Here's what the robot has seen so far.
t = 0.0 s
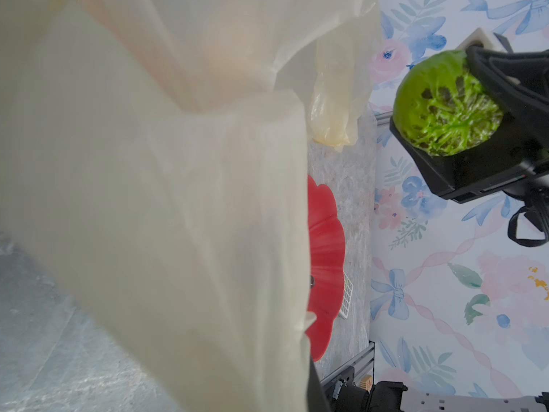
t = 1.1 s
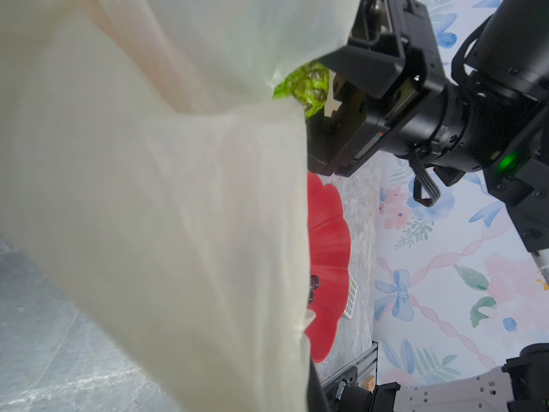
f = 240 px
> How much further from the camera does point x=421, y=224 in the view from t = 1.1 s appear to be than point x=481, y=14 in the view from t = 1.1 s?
23.1cm.
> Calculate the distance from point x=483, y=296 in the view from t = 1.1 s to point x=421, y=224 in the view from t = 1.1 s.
23.9cm.
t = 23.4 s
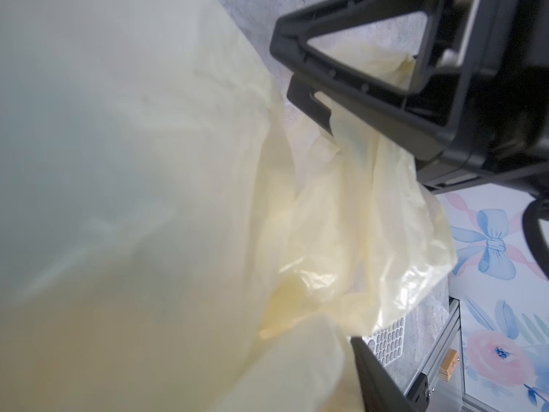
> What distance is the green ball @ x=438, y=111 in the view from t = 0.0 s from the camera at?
16.0cm.
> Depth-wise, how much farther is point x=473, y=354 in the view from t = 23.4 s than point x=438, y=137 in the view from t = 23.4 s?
47.3cm.
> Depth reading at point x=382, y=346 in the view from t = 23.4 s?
31.9cm.
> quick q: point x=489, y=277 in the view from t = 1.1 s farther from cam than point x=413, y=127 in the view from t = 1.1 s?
Yes.
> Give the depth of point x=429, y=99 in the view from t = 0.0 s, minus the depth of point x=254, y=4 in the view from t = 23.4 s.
-4.2cm.
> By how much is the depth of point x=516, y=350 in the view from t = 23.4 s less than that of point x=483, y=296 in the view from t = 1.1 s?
13.0cm.
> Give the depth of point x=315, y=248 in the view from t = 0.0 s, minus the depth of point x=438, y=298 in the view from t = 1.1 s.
-23.3cm.
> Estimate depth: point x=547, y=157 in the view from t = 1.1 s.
14.1cm.
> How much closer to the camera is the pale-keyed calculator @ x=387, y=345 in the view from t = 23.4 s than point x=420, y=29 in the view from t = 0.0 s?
24.0cm.
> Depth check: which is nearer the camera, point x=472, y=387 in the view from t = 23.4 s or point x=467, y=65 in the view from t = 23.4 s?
Point x=467, y=65 in the view from t = 23.4 s.
